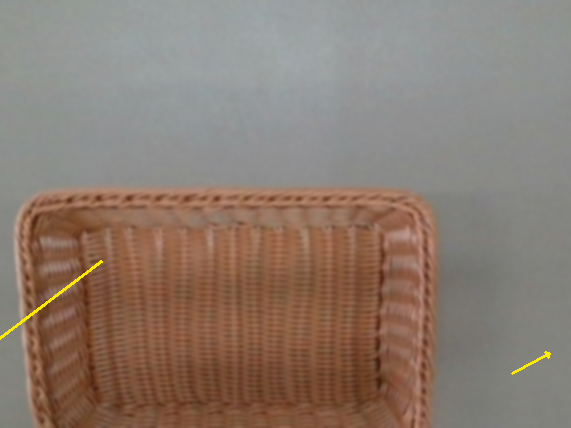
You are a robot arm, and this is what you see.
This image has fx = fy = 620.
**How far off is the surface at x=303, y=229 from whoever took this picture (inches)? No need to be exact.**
22

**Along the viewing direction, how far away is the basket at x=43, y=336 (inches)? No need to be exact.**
20

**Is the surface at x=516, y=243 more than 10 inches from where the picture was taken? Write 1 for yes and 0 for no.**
1

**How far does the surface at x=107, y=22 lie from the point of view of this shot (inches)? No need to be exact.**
21

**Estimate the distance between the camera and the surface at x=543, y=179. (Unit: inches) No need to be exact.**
22

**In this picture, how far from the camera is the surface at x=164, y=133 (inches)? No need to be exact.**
22

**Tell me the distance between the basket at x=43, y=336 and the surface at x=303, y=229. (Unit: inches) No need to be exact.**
10

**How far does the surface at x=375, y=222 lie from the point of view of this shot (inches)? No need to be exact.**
21

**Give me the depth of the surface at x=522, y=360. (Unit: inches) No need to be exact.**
22

